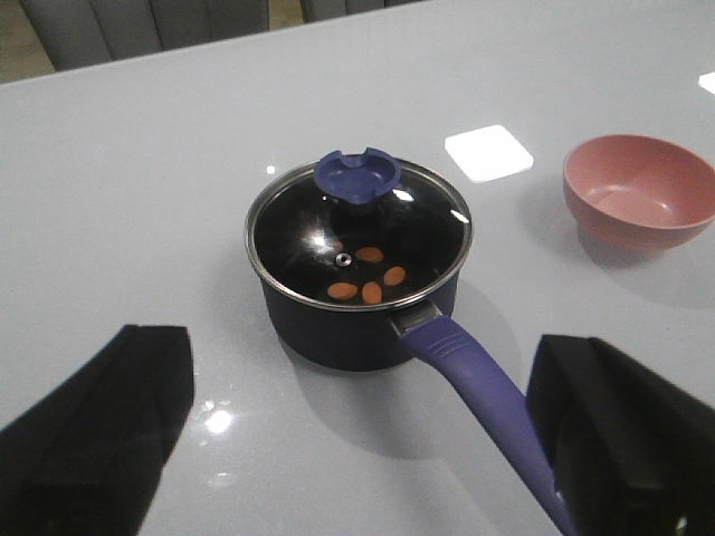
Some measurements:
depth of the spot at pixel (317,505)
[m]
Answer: 0.359m
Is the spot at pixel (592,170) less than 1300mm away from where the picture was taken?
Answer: yes
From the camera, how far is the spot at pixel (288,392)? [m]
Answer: 0.418m
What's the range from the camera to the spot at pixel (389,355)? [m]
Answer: 0.412m
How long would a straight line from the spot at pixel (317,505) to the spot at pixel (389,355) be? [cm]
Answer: 11.3cm
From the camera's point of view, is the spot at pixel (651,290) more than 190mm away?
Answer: yes
